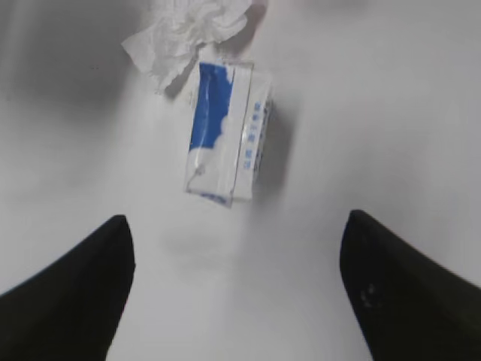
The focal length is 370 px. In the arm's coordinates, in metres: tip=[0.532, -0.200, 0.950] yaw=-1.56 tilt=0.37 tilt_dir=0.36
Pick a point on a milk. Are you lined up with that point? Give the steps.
Milk: pixel (226, 135)
Going straight down, the gripper lands at: (261, 183)
Error right in the image ≈ -0.013 m
Error up in the image ≈ 0.035 m
Image right, in the arm's axes = (cos(yaw), sin(yaw)) = (cos(-1.56), sin(-1.56)) = (0.011, -1.000)
Image up, in the arm's axes = (-sin(yaw), cos(yaw)) = (1.000, 0.011)
Move = error right × image right + error up × image up = -0.013 × (0.011, -1.000) + 0.035 × (1.000, 0.011) = (0.035, 0.013) m
New position = tip + move = (0.532, -0.200) + (0.035, 0.013) = (0.567, -0.187) m
Length of the move = √(0.035² + 0.013²) = 0.037 m
Lined up (within 0.02 m)? 0.037 ≥ 0.02, so no
